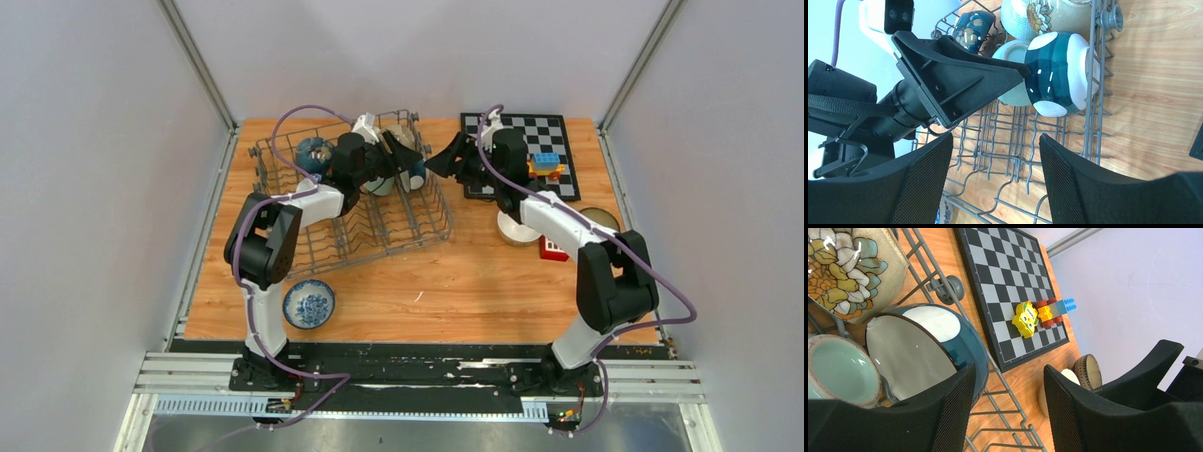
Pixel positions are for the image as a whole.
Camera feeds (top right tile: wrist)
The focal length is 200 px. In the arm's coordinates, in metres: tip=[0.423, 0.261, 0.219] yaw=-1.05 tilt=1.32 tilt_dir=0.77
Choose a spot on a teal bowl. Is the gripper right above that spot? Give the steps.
Teal bowl: at (1055, 79)
Spot straight below the gripper: (1096, 159)
Offset right in the image ≈ 0.009 m (measured in the arm's xy plane; from this camera angle, the point appears left of the landing spot)
Offset up in the image ≈ 0.079 m
Image right, in the arm's axes = (cos(yaw), sin(yaw)) = (cos(-1.05), sin(-1.05)) = (0.498, -0.867)
Image up, in the arm's axes = (-sin(yaw), cos(yaw)) = (0.867, 0.498)
Move = offset right × image right + offset up × image up = 0.009 × (0.498, -0.867) + 0.079 × (0.867, 0.498) = (0.073, 0.032) m
New position = tip + move = (0.423, 0.261) + (0.073, 0.032) = (0.496, 0.293) m
Distance to move = √(0.073² + 0.032²) = 0.080 m
Lined up (within 0.02 m)? 0.080 ≥ 0.02, so no
